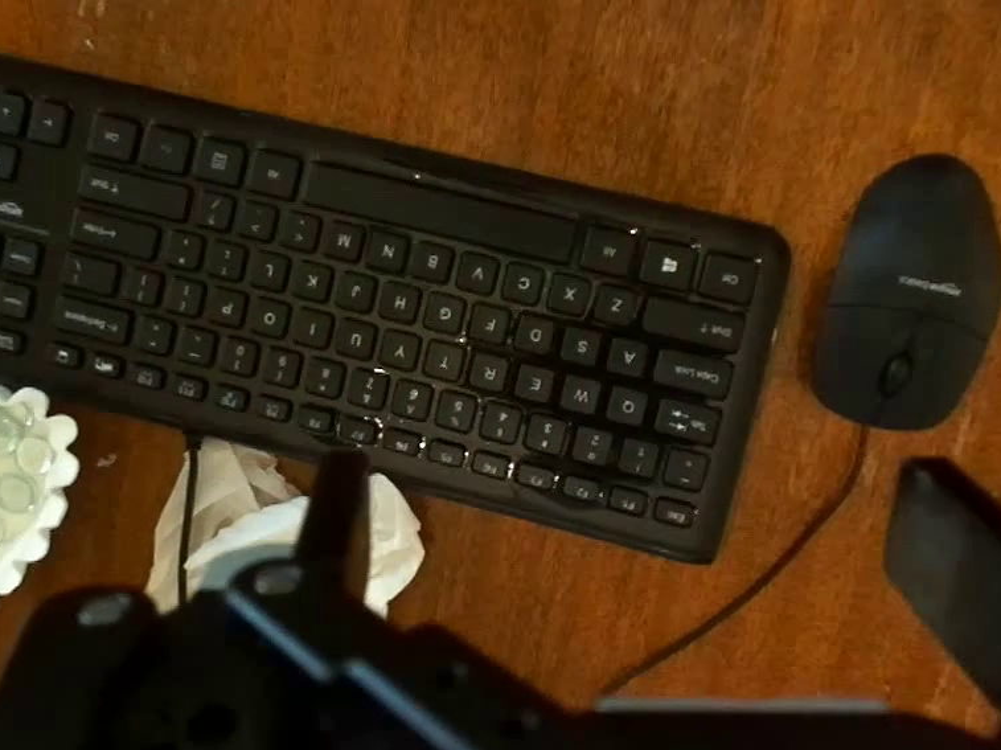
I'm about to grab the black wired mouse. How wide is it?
around 61 millimeters
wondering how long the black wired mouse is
around 106 millimeters
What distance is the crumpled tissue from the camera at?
around 415 millimeters
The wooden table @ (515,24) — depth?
around 394 millimeters
